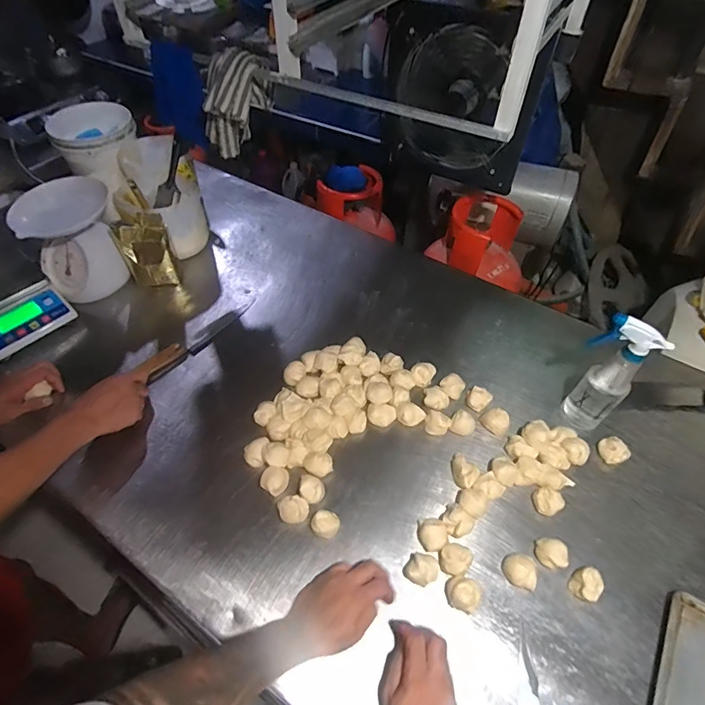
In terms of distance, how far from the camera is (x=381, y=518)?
0.683 m

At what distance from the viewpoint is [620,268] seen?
5.962 feet

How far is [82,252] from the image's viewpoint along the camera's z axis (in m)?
0.909

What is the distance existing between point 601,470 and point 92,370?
0.994m

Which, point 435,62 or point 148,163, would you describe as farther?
point 148,163

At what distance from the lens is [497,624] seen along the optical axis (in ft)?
1.970

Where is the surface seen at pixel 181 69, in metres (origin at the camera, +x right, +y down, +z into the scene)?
(-0.356, -0.589, 0.911)

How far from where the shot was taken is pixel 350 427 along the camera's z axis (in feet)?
2.489

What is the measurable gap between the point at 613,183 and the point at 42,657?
7.251 feet

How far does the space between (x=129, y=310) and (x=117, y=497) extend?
420mm

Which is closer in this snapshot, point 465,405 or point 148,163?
point 465,405

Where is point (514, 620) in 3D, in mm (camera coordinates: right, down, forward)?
(224, 371, 607)

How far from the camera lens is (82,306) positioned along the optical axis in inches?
37.60

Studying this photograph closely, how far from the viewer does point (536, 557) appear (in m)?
0.651

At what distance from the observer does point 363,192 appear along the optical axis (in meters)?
1.252

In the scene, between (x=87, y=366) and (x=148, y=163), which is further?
(x=148, y=163)

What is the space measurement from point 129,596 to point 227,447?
2.939 ft

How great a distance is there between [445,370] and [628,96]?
3.826 ft

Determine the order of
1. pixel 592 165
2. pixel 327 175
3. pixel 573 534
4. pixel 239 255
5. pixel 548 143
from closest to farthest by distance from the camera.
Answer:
pixel 573 534 → pixel 239 255 → pixel 327 175 → pixel 548 143 → pixel 592 165

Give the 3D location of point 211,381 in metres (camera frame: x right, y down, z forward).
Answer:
(-0.278, 0.057, 0.863)

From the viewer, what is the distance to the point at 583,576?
2.012 ft

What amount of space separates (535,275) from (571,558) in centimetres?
153.2

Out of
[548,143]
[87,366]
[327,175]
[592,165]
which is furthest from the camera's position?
[592,165]
